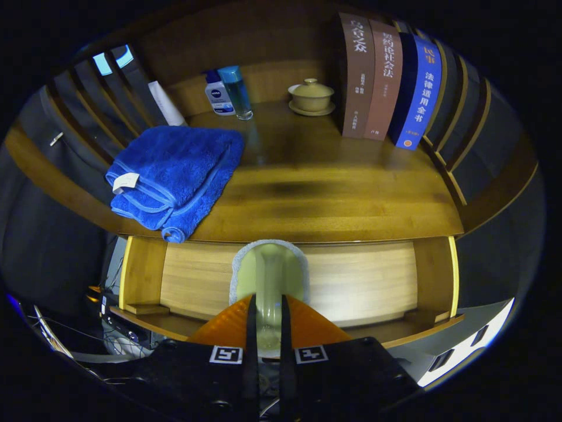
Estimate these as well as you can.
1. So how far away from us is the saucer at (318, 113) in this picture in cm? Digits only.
30.0
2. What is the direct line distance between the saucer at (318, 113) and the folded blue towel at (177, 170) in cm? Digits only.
25.9
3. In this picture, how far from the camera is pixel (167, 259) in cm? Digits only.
31.3
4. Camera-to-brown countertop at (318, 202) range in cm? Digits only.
23.2
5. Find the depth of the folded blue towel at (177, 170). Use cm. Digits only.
20.6
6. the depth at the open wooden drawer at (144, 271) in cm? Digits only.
25.8
